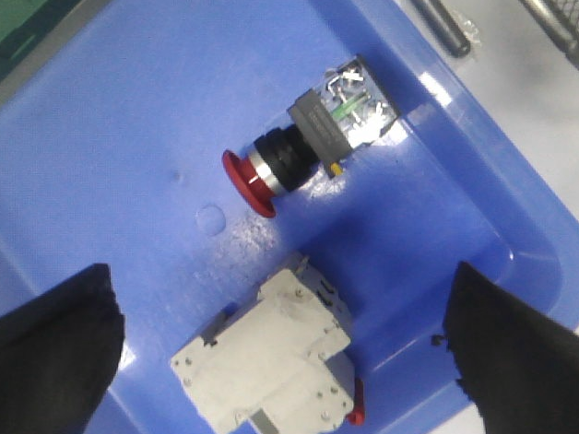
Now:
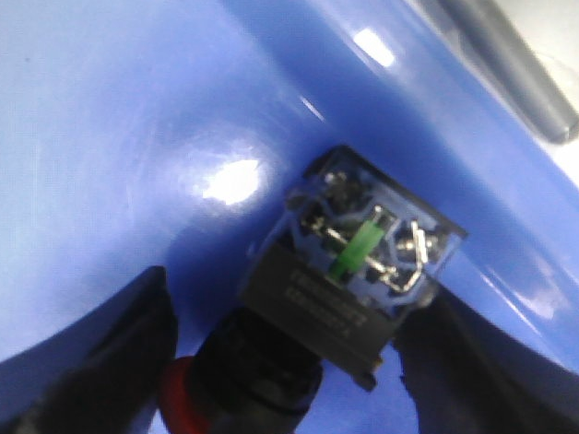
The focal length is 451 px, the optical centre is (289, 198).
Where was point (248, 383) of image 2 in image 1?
[272, 157]
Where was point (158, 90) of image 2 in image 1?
[244, 27]
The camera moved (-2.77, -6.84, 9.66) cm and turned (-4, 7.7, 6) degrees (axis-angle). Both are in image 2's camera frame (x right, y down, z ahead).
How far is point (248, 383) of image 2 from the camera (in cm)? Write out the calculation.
Same point in image 1: (272, 157)
Lens distortion: small
Without the rotation = (272, 157) rotated by (4, -7.7, -6) degrees = (204, 129)
Disparity in y = 129 − 383 = -254 px
Pixels from centre = 129 − 198 = -69 px
Depth = (focal length × move down − pixels from centre × move ahead) ÷ disparity = (451 × (-6.84) − (-69) × 9.66) ÷ (-254) = (-3084.84 − (-666.54)) ÷ (-254) = -2418.3 ÷ (-254) = 9.5 cm
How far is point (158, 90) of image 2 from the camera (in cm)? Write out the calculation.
Same point in image 1: (244, 27)
Lens distortion: small
Without the rotation = (244, 27) rotated by (4, -7.7, -6) degrees = (159, -6)
Disparity in y = -6 − 90 = -96 px
Pixels from centre = -6 − 198 = -204 px
Depth = (focal length × move down − pixels from centre × move ahead) ÷ disparity = (451 × (-6.84) − (-204) × 9.66) ÷ (-96) = (-3084.84 − (-1970.64)) ÷ (-96) = -1114.2 ÷ (-96) = 11.6 cm
